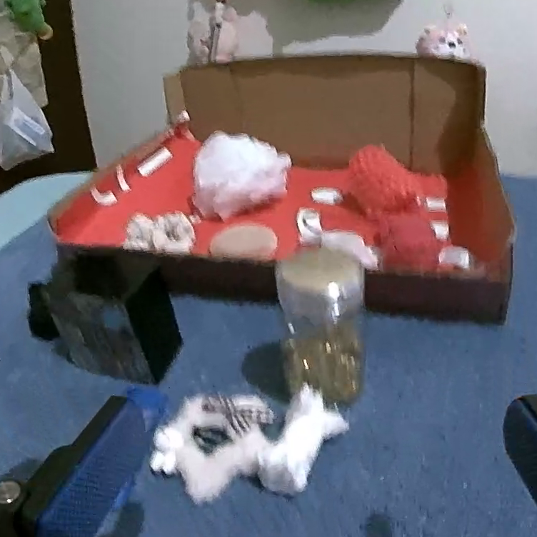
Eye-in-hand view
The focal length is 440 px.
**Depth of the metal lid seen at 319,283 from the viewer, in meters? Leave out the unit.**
0.190

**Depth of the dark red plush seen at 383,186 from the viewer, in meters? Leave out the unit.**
0.375

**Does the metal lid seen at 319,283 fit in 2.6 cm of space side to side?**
No

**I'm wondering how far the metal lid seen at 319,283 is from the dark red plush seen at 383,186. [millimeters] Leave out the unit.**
209

